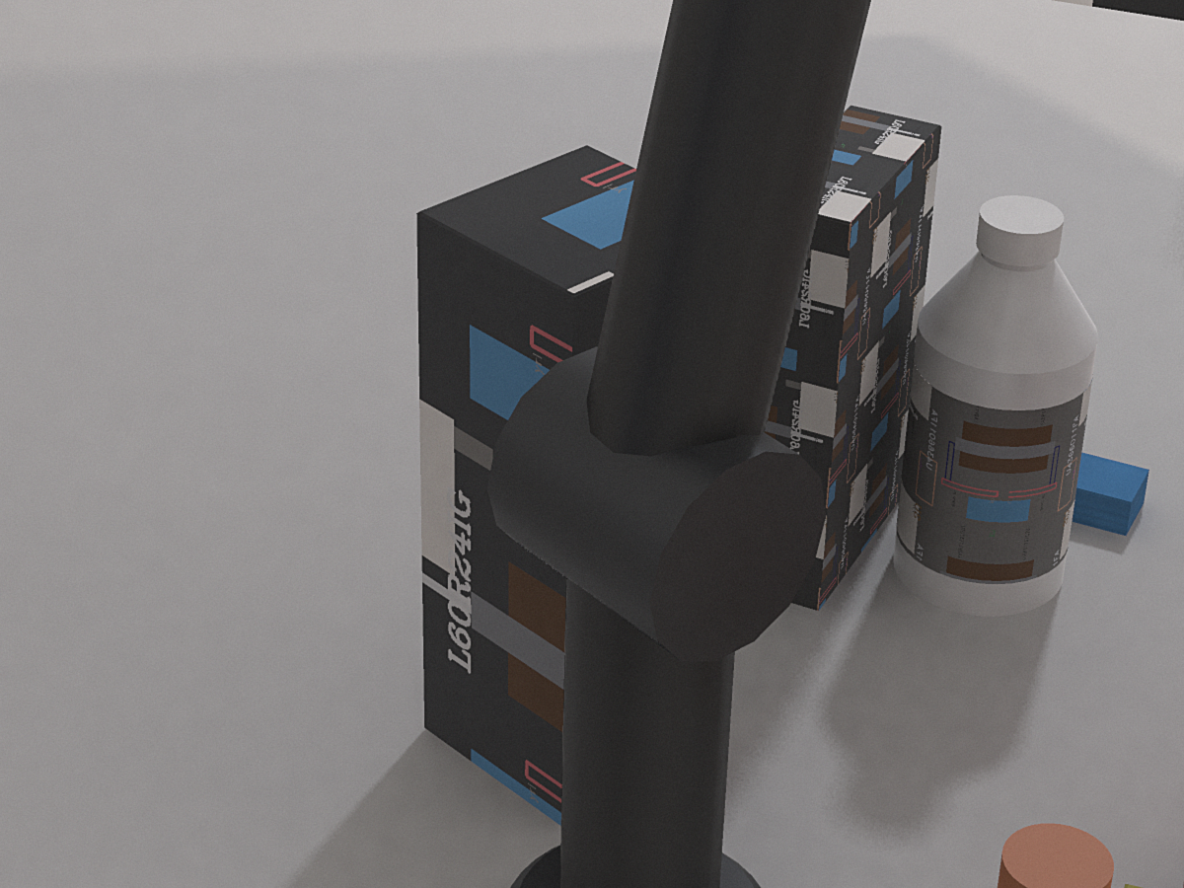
* **range to the box @ 858,333 (millimetres):** 943
* **deeper object, the bottle @ 996,421 vs the spot at pixel 245,338:** spot at pixel 245,338
* **farther target (the spot at pixel 634,703, the block @ 1109,493):** block @ 1109,493
